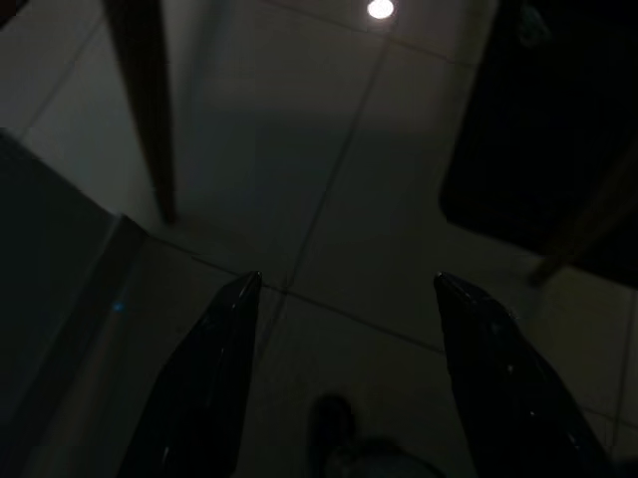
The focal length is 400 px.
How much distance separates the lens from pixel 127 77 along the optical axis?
1.299ft

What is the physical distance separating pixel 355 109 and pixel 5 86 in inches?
28.32

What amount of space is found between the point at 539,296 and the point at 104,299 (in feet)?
2.512

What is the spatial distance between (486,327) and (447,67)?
2.908 feet

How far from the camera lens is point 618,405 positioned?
0.673 metres

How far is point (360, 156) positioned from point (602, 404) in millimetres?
612

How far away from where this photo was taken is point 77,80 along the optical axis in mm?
813

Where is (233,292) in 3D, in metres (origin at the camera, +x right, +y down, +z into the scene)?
(-0.021, 0.013, 0.097)

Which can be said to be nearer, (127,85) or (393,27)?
(127,85)

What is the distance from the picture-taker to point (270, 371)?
2.168ft

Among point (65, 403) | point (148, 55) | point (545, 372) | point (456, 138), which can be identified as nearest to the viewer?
point (545, 372)

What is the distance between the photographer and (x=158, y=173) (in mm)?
565

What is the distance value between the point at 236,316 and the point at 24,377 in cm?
62.0

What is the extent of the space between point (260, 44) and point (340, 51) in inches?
6.70

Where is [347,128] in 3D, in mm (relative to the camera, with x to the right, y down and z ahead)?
(51, -222, 804)

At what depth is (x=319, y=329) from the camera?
0.685 meters

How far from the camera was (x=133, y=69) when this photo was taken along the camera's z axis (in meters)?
0.383

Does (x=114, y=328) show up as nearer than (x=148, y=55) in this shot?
No

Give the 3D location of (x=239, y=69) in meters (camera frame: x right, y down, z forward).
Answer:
(-0.171, -0.354, 0.826)

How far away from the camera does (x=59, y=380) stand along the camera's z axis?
0.614 meters

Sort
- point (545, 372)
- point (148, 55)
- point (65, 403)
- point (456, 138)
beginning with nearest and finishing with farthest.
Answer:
point (545, 372)
point (148, 55)
point (65, 403)
point (456, 138)

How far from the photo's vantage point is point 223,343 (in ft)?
0.260

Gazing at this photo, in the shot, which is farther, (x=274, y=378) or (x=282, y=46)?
(x=282, y=46)
